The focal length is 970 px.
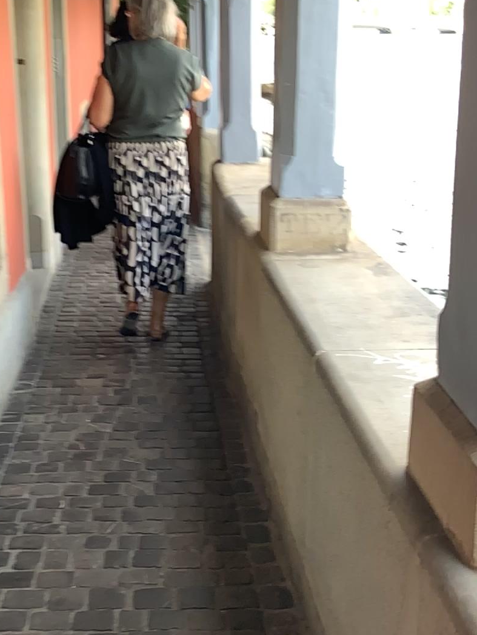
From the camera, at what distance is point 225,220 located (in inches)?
160

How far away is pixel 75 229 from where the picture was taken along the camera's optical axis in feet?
14.7

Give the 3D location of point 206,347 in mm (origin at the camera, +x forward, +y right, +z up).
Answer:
(4508, -147, -137)

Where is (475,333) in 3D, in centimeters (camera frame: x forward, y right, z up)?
(139, 34, -2)

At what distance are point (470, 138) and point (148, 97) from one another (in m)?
3.13

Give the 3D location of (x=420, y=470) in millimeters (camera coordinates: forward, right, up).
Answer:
(1599, 297, -248)

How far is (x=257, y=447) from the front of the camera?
3.04 m

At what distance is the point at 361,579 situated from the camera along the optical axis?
1.82 metres

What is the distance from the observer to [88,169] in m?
4.35

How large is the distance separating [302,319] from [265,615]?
77 cm

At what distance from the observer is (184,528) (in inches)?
115

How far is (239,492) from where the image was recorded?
3162 millimetres

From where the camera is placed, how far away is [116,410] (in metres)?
3.78

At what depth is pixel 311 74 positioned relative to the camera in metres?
3.12
